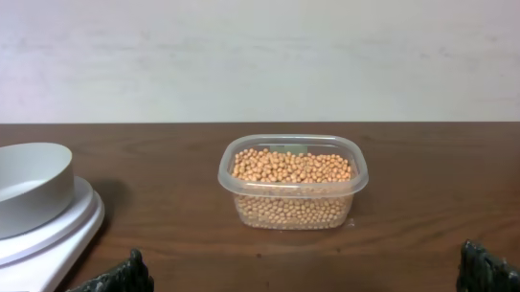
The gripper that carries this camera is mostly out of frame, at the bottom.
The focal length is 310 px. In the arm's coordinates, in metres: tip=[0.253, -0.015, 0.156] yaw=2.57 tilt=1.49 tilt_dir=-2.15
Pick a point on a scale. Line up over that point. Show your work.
Scale: pixel (34, 255)
Spot straight below the gripper: below the picture
Gap right in the picture ~ -0.234 m
Gap up in the picture ~ 0.138 m
Picture right, in the arm's axes = (cos(yaw), sin(yaw)) = (cos(2.57), sin(2.57)) = (-0.841, 0.541)
Picture up, in the arm's axes = (-sin(yaw), cos(yaw)) = (-0.541, -0.841)
Move = gap right * picture right + gap up * picture up = -0.234 * (-0.841, 0.541) + 0.138 * (-0.541, -0.841) = (0.122, -0.243) m
New position = tip + move = (0.253, -0.015) + (0.122, -0.243) = (0.375, -0.258) m
Distance to move = sqrt(0.122**2 + (-0.243)**2) = 0.272 m
Lined up before the move (within 0.02 m)? 0.272 >= 0.02, so no
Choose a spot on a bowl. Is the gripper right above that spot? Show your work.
Bowl: pixel (33, 166)
Spot straight below the gripper: below the picture
Gap right in the picture ~ -0.278 m
Gap up in the picture ~ 0.220 m
Picture right, in the arm's axes = (cos(yaw), sin(yaw)) = (cos(2.57), sin(2.57)) = (-0.841, 0.541)
Picture up, in the arm's axes = (-sin(yaw), cos(yaw)) = (-0.541, -0.841)
Move = gap right * picture right + gap up * picture up = -0.278 * (-0.841, 0.541) + 0.220 * (-0.541, -0.841) = (0.115, -0.335) m
New position = tip + move = (0.253, -0.015) + (0.115, -0.335) = (0.368, -0.350) m
Distance to move = sqrt(0.115**2 + (-0.335)**2) = 0.354 m
Lined up (within 0.02 m)? 0.354 >= 0.02, so no
